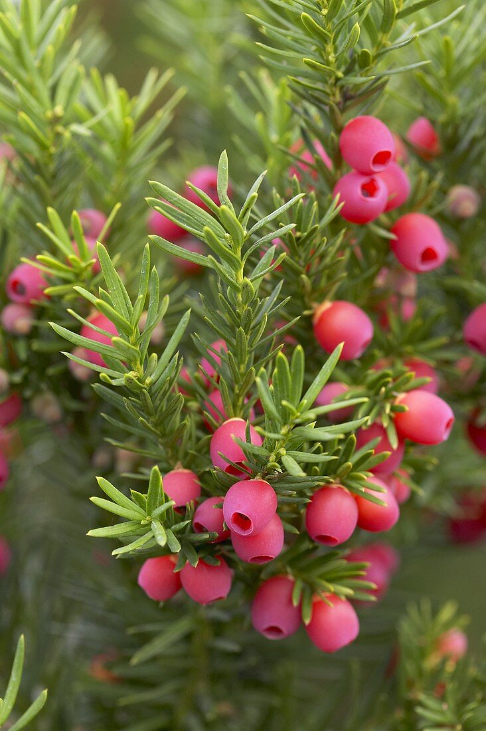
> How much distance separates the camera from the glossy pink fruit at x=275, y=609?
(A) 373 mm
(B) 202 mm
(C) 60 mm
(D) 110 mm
B
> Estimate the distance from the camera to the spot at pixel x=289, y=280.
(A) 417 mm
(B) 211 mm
B
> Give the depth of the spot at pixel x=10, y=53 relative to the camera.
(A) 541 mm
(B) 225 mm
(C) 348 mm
B
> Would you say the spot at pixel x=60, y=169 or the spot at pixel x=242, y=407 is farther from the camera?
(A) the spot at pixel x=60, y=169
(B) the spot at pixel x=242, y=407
A
